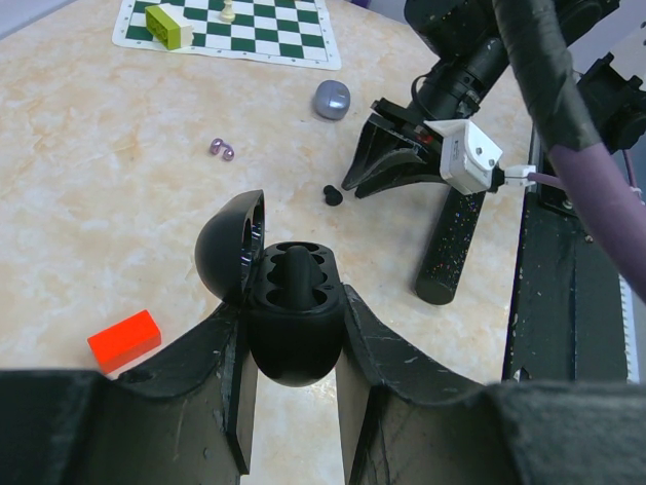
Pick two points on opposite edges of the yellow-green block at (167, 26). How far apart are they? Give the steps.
Real span ≈ 4.9 cm
Edges: (154, 36), (182, 15)
Apparent span = √((182 − 154)² + (36 − 15)²) = 35 px
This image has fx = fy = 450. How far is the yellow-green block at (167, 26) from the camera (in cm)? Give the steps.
Depth = focal length × real span ÷ apparent span = 450 × 4.9 ÷ 35 = 63.0 cm
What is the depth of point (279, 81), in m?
0.630
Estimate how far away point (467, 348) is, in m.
0.424
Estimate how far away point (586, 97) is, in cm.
52.4
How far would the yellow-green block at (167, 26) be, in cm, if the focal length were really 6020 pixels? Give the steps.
Depth = focal length × real span ÷ apparent span = 6020 × 4.9 ÷ 35 = 842.8 cm
